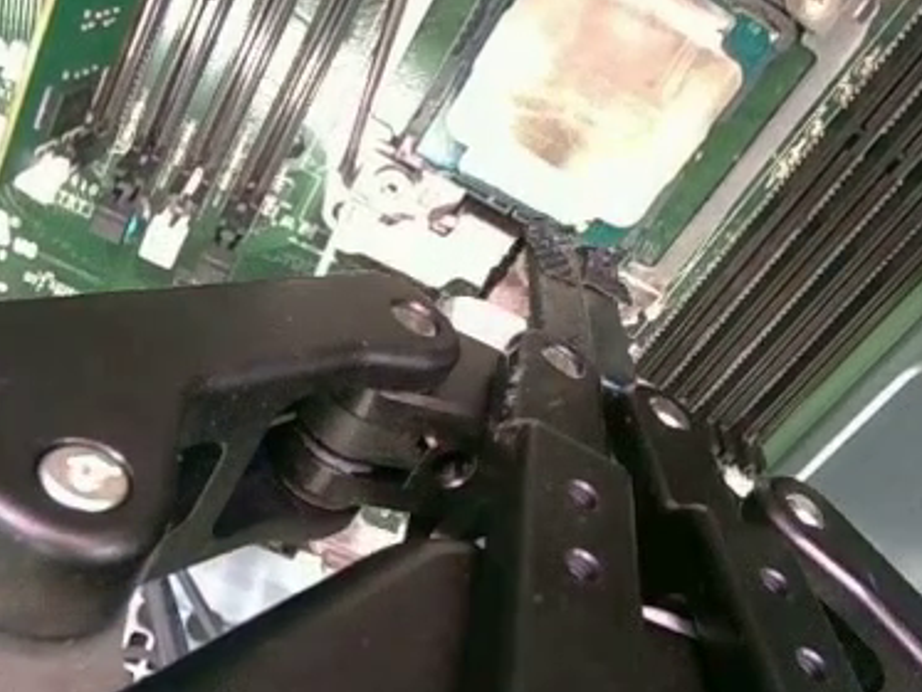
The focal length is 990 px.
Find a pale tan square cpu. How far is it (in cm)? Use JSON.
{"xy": [601, 87], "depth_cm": 17.5}
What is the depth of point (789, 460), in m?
0.230
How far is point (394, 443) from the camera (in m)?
0.110
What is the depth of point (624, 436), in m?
0.123
